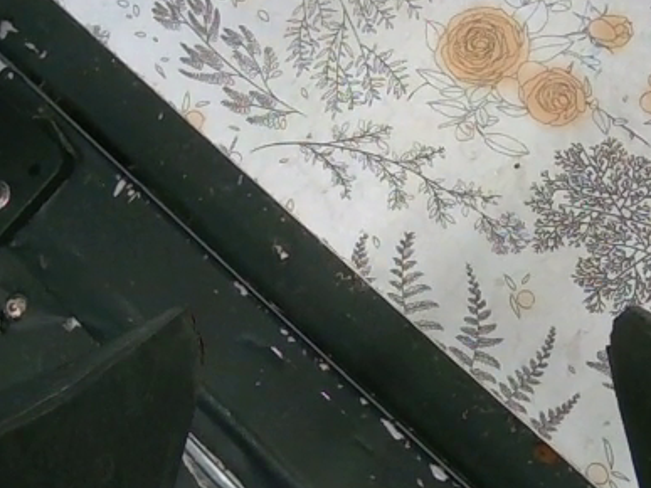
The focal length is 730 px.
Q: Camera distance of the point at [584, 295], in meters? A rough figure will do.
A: about 0.29m
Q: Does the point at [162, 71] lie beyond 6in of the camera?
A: yes
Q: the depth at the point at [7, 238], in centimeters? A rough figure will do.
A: about 36cm
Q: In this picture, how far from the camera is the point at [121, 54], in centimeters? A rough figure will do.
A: about 37cm
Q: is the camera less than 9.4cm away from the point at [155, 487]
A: no
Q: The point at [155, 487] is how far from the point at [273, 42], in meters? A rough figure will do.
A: about 0.26m
